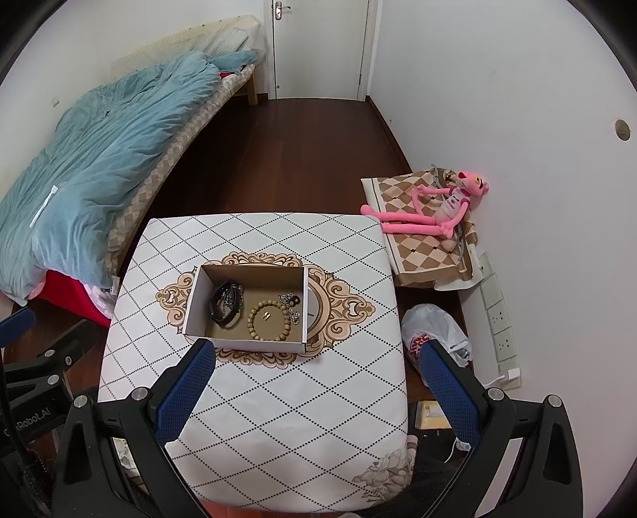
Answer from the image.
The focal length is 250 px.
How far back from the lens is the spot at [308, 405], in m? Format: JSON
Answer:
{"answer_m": 0.334}
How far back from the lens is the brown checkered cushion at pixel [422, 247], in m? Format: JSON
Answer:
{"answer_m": 0.775}
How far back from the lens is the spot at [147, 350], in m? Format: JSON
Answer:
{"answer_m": 0.358}
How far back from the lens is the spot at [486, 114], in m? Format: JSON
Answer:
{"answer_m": 0.541}
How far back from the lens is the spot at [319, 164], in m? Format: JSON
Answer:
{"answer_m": 1.356}
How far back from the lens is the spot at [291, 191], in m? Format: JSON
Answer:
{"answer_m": 1.223}
